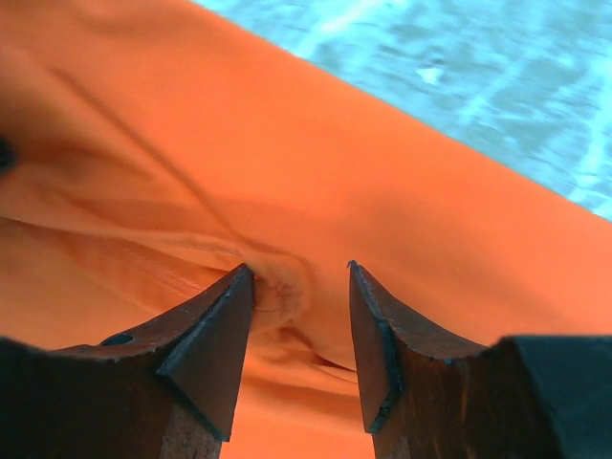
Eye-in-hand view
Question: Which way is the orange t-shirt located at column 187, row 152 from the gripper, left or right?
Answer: left

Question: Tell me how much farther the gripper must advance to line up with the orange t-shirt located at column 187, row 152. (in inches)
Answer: about 2.1 in

